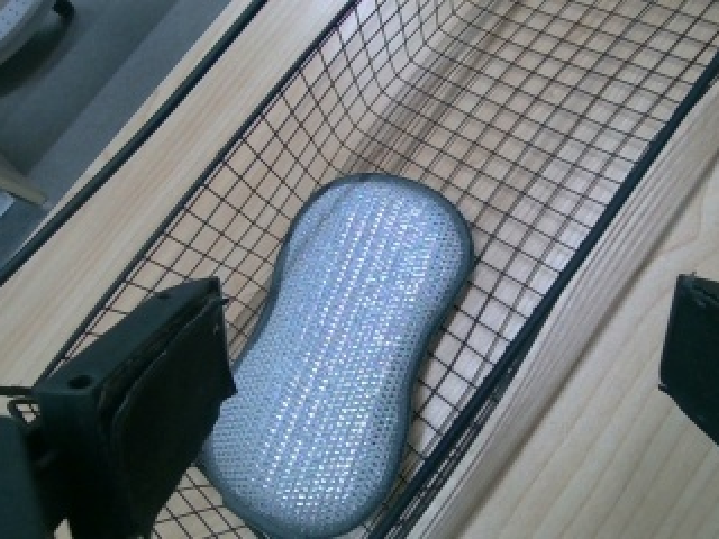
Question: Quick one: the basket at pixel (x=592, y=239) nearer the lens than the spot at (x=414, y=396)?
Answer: Yes.

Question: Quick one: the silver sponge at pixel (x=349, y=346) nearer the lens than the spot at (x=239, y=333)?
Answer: Yes.

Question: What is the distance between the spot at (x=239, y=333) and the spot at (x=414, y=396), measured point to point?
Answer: 107 millimeters.

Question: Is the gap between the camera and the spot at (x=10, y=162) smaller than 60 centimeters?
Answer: No.

